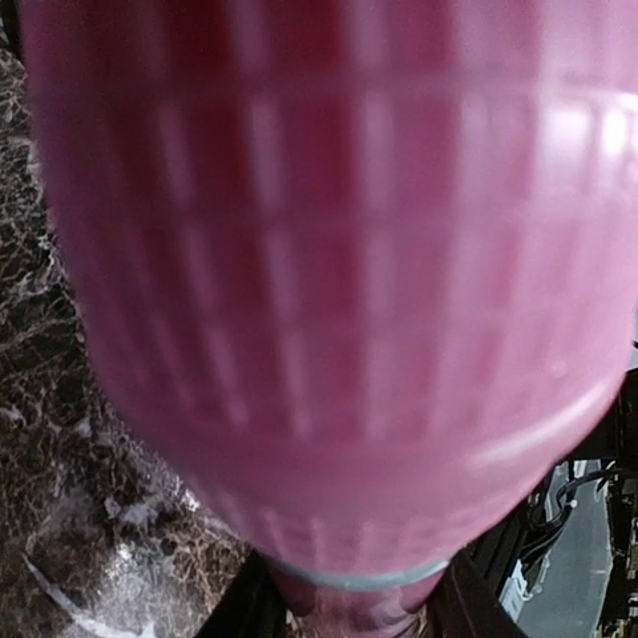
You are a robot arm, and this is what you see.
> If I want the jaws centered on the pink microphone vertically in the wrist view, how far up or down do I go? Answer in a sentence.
Looking through the wrist camera, the vertical separation between the gripper's forward line and the pink microphone is 3.1 inches up.
